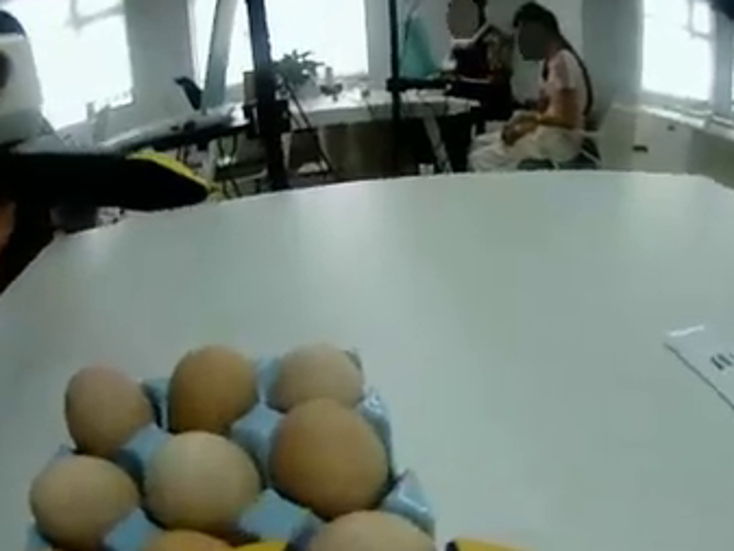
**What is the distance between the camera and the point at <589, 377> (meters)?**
0.228 m.

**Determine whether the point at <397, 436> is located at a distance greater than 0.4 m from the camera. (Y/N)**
N.

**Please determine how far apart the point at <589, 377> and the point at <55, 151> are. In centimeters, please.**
30.8 cm.

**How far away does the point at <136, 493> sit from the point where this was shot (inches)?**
5.3 in.

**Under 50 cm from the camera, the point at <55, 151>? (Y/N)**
Y.

